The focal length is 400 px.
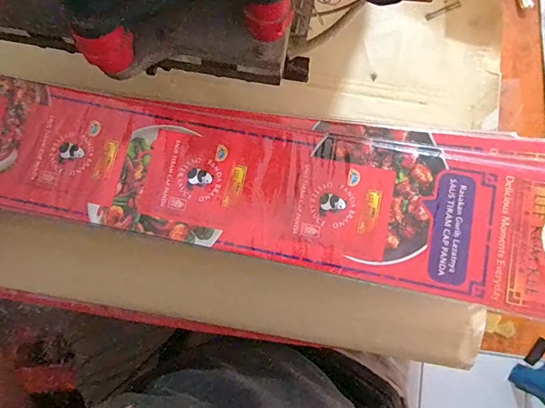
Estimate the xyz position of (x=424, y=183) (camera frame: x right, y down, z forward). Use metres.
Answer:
(0.116, -0.017, 0.311)

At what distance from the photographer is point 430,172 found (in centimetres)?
31.1

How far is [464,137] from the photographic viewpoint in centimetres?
32.6

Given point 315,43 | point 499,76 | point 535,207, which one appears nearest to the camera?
point 535,207

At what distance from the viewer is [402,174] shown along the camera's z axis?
313 millimetres

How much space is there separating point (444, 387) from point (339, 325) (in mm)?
965

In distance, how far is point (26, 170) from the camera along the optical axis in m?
0.323

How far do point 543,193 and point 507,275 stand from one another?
0.220ft

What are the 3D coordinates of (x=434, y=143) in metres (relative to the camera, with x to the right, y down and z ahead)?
(0.131, -0.049, 0.326)

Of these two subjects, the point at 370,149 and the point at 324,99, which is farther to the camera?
the point at 324,99

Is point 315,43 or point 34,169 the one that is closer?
point 34,169

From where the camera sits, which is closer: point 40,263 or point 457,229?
point 457,229

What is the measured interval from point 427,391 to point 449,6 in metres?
1.075

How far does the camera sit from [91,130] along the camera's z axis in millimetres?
327

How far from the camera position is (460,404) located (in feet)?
3.906

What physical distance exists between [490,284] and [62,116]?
13.98 inches

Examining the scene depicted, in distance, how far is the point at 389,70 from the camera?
46.0cm

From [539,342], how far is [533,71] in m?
0.297

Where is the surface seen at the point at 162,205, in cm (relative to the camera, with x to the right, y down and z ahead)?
(-8.7, 0.1, 32.0)

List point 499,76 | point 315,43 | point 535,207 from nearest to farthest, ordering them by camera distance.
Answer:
1. point 535,207
2. point 315,43
3. point 499,76

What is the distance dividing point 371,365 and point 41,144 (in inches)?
19.38

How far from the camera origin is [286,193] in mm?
319

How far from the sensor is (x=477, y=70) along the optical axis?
447 millimetres
